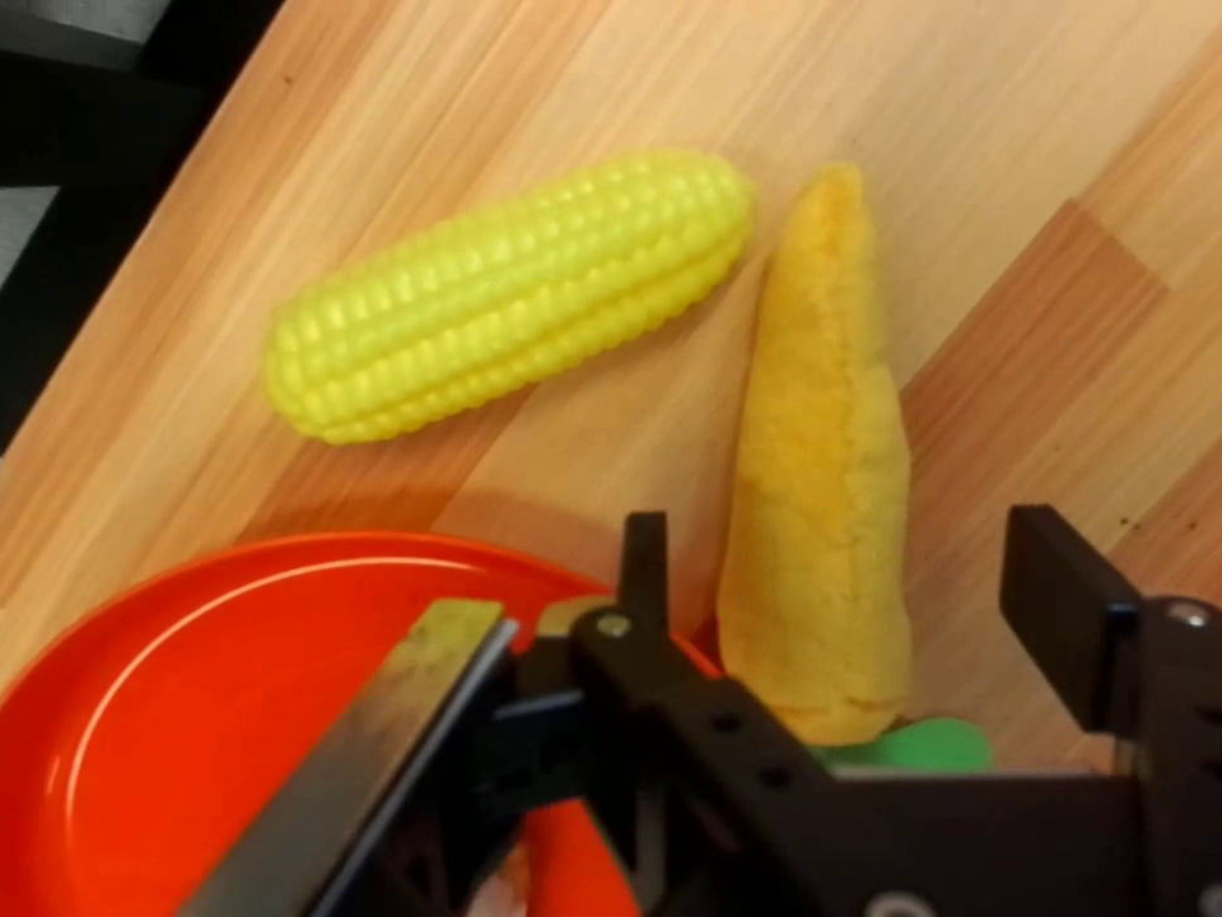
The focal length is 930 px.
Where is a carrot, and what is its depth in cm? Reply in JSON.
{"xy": [824, 434], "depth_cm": 16.2}
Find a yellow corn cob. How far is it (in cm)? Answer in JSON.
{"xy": [512, 299], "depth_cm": 15.3}
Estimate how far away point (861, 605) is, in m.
0.163
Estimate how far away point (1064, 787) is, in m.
0.091
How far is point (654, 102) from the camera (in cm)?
17.5
